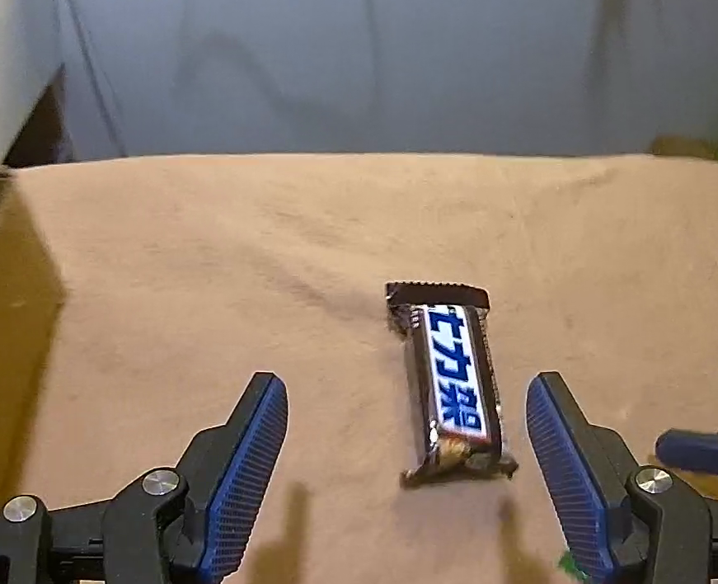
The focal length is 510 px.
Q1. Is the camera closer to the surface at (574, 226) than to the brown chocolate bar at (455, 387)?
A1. nope

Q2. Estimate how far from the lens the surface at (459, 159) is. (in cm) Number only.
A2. 26.9

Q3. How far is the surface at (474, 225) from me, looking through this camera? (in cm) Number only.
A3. 23.8

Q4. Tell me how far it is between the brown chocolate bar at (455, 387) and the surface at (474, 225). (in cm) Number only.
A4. 10.1

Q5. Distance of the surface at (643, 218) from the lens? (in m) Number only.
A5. 0.253

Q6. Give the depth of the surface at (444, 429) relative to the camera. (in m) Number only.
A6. 0.156

